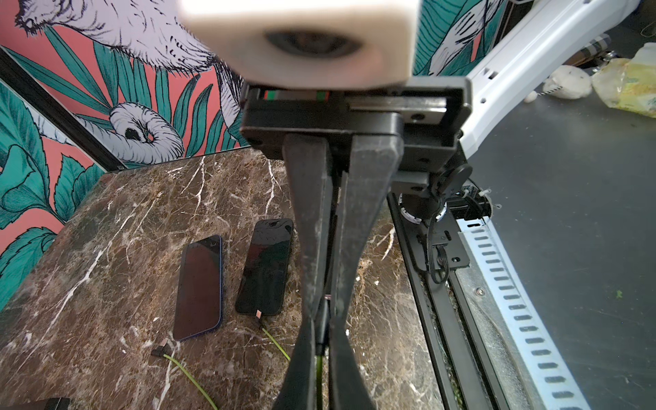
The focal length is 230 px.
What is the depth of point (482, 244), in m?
0.327
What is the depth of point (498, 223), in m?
0.341
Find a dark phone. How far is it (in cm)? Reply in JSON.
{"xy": [260, 295], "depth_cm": 33.7}
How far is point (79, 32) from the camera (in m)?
0.452
